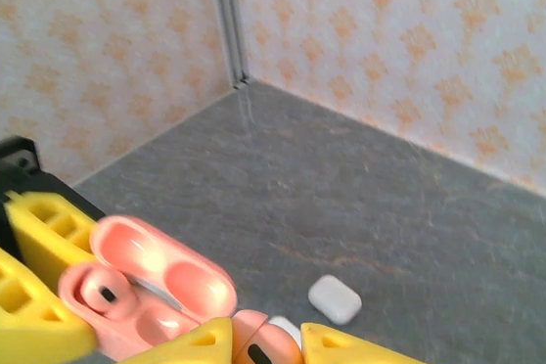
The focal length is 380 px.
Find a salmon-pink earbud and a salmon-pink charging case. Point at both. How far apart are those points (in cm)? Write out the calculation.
Salmon-pink earbud: at (108, 293), depth: about 13.3 cm
Salmon-pink charging case: at (129, 249), depth: about 14.7 cm
Offset across the image: about 1.4 cm
Depth offset = 14.7 - 13.3 = 1.4 cm
Total distance = sqrt(offset across the image^2 + depth offset^2) = sqrt(1.4^2 + 1.4^2) = 2.0 cm
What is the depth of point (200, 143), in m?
0.729
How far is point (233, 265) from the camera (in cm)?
52.0
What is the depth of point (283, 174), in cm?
64.0
